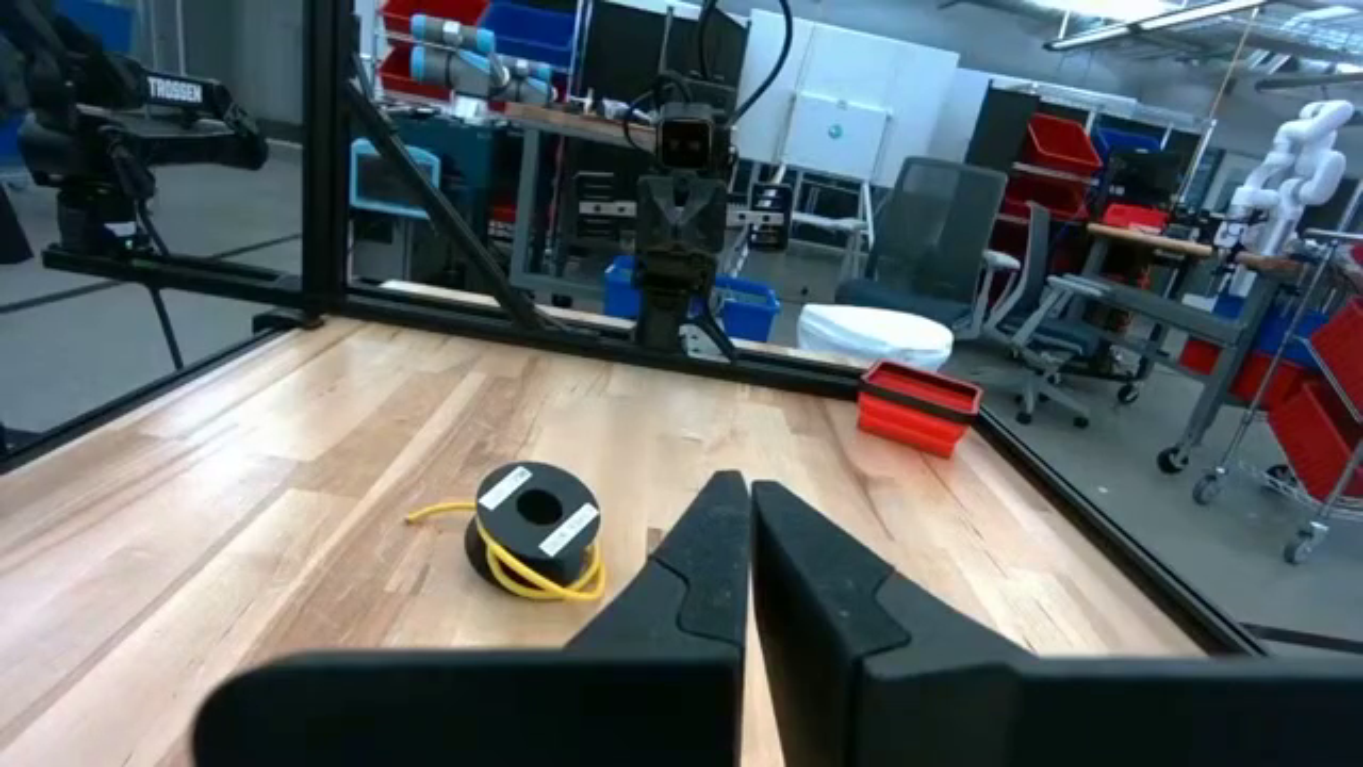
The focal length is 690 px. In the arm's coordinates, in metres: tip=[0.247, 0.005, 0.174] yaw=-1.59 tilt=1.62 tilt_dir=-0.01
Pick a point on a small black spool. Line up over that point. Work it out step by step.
Small black spool: pixel (537, 503)
Spot straight below the gripper: below the image
Offset right in the image ≈ -0.071 m
Offset up in the image ≈ 0.250 m
Image right, in the arm's axes = (cos(yaw), sin(yaw)) = (cos(-1.59), sin(-1.59)) = (-0.019, -1.000)
Image up, in the arm's axes = (-sin(yaw), cos(yaw)) = (1.000, -0.019)
Move = offset right × image right + offset up × image up = -0.071 × (-0.019, -1.000) + 0.250 × (1.000, -0.019) = (0.251, 0.066) m
Target = tip + move = (0.247, 0.005) + (0.251, 0.066) = (0.498, 0.071) m
Length of the move = √(0.251² + 0.066²) = 0.260 m
Lined up before moving (within 0.02 m)? 0.260 ≥ 0.02, so no
